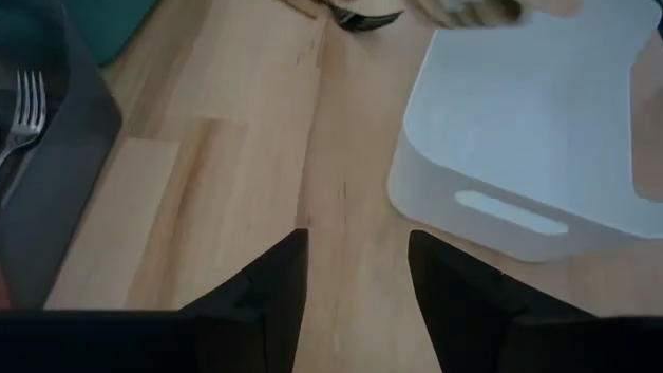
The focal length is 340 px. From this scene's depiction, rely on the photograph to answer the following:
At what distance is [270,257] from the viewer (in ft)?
0.271

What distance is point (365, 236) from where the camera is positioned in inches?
9.24

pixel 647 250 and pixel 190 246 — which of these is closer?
pixel 190 246

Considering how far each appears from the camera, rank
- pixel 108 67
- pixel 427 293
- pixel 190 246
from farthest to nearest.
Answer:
1. pixel 108 67
2. pixel 190 246
3. pixel 427 293

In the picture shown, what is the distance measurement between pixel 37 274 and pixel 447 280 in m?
0.225

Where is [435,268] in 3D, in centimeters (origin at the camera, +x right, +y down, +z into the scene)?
(2.6, 2.0, 8.5)

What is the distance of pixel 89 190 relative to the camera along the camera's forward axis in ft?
0.752

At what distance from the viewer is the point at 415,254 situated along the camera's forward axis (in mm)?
98

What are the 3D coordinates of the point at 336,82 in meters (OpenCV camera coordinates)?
(0.004, -0.088, 0.293)

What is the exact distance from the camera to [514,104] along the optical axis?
0.975 feet

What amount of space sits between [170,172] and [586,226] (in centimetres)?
25.6

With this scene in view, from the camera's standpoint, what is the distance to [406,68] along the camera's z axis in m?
0.306

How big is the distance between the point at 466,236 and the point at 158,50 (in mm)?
291

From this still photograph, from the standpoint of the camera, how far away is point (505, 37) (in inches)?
11.41

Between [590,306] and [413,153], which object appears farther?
[590,306]

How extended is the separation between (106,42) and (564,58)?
1.230 feet

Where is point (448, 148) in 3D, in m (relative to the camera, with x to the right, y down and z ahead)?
(0.093, -0.030, 0.271)

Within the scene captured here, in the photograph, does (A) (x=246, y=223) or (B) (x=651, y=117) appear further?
(B) (x=651, y=117)

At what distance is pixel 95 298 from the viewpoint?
20.4cm

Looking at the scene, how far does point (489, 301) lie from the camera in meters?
0.062

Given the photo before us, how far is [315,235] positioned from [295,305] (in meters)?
0.149

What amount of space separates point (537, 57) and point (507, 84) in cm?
3.1

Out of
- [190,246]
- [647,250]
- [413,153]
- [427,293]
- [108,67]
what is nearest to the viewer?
[427,293]
